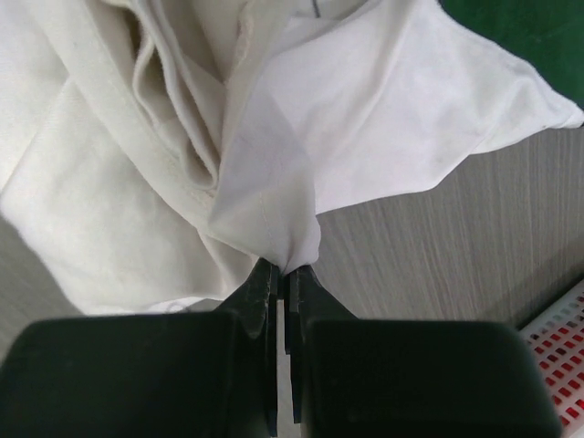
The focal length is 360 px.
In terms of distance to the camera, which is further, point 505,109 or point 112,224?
point 505,109

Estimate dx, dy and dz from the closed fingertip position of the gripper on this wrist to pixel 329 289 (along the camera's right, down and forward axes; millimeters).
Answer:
(28, 32, 102)

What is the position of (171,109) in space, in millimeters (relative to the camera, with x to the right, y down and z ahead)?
(-43, -38, 124)

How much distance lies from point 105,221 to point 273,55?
9.9cm

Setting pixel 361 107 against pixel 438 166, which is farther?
pixel 438 166

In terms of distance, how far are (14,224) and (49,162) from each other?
33 mm

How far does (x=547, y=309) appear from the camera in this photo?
0.37 meters

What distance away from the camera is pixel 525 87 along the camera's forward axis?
199 millimetres

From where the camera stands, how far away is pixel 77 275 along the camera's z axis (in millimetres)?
151

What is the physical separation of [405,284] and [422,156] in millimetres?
118

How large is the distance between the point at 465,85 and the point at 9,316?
266 mm

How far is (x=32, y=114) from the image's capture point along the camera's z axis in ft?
0.46

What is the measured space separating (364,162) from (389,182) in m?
0.02

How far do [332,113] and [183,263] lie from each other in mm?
99

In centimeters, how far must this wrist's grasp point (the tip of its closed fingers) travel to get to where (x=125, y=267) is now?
6.8

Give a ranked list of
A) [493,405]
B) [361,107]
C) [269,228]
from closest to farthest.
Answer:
[493,405]
[269,228]
[361,107]

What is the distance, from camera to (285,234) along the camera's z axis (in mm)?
123

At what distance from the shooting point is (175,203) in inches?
5.49

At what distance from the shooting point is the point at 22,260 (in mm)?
165

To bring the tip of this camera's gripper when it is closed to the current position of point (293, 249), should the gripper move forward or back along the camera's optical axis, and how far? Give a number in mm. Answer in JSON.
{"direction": "back", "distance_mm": 25}

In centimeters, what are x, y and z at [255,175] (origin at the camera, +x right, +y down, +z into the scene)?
(-1.3, -1.5, 12.1)

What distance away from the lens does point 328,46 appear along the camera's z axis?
0.16 metres

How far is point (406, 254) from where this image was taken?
0.875 feet

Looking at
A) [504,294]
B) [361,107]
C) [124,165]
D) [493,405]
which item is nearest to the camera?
[493,405]

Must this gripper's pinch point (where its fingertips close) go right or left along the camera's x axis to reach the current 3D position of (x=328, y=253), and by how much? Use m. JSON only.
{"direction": "right", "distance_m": 0.026}

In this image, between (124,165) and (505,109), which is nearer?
(124,165)

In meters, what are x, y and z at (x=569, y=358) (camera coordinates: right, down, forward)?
(0.249, 0.126, 0.318)
